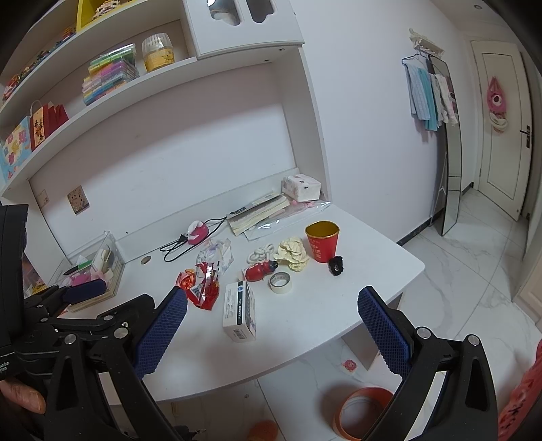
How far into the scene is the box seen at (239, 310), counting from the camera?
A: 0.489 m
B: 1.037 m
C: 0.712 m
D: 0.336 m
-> D
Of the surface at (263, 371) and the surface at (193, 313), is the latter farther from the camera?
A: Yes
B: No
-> A
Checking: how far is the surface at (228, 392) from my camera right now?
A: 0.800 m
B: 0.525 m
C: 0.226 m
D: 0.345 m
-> A
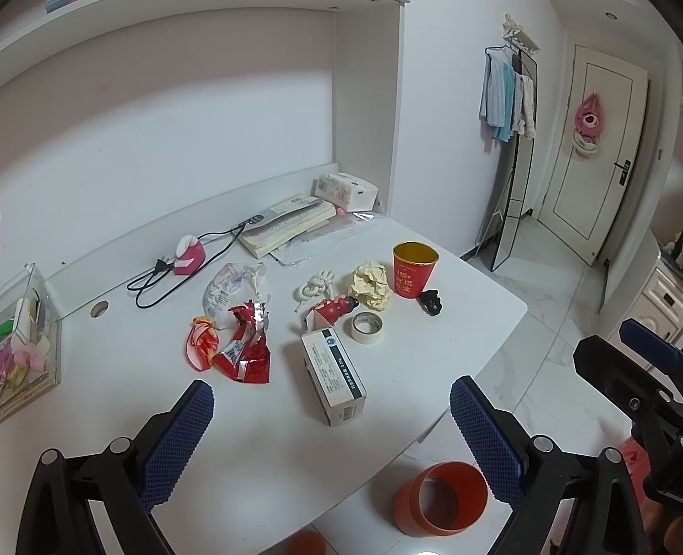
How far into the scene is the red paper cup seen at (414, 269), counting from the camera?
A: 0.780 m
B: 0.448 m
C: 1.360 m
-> B
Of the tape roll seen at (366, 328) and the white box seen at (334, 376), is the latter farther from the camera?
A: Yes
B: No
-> B
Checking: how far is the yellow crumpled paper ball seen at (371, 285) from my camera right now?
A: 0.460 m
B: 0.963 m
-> A
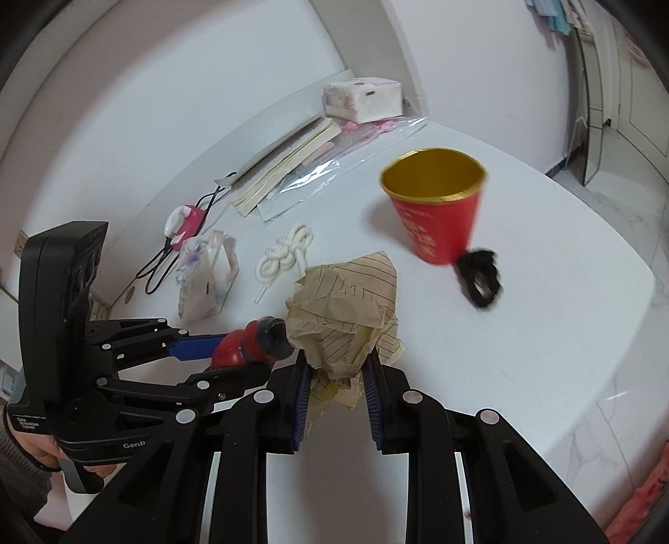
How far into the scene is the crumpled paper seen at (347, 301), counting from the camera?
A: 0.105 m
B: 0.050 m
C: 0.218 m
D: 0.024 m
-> A
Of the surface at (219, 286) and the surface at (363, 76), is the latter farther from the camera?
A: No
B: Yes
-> B
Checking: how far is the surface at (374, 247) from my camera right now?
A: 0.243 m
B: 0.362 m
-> A
